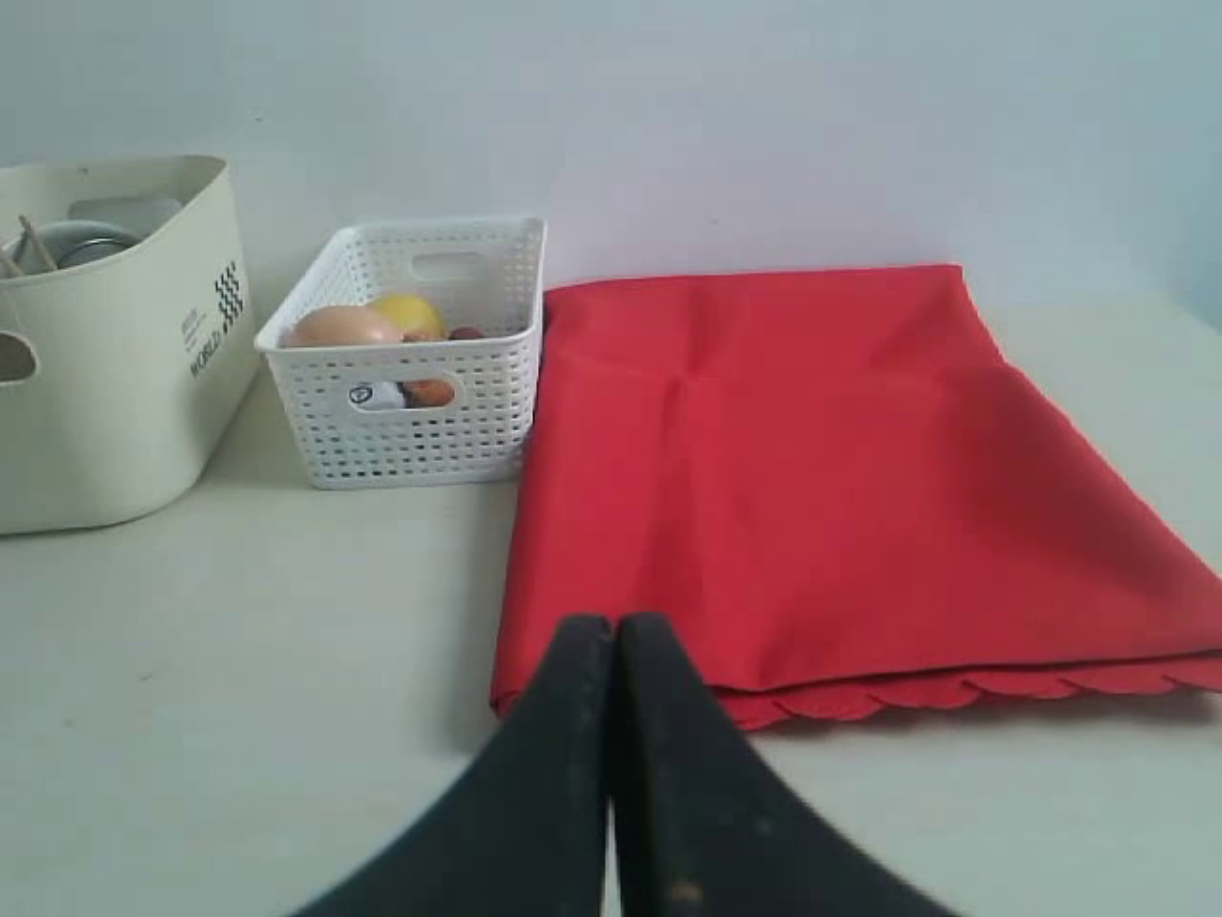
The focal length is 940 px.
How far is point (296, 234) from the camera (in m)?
0.66
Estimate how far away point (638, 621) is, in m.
0.11
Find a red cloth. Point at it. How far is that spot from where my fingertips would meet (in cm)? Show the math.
Where the fingertips would meet: pixel (620, 685), depth ≈ 12.0 cm
Red cloth: pixel (823, 459), depth ≈ 51.7 cm
Ahead = object depth − fingertip depth = 51.7 − 12.0 = 39.7 cm
Right of the fingertips ≈ 11.7 cm
Down from the fingertips ≈ -1.3 cm
Distance = √(ahead² + right² + down²) = √(39.7² + 11.7² + (-1.3)²) = 41.4 cm
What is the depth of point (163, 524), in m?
0.51
